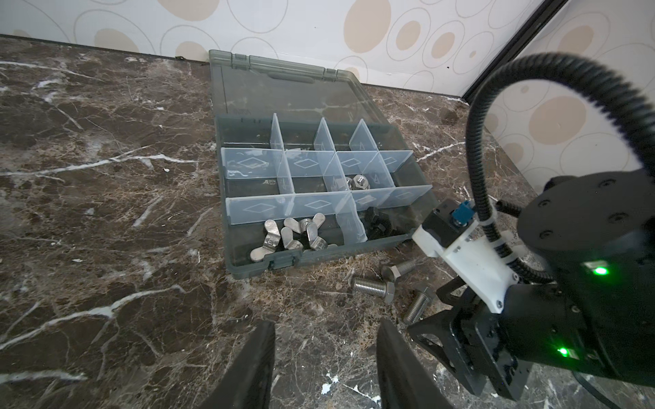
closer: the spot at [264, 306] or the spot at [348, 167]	The spot at [264, 306]
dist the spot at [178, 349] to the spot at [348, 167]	28.7 cm
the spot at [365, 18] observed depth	47.5 cm
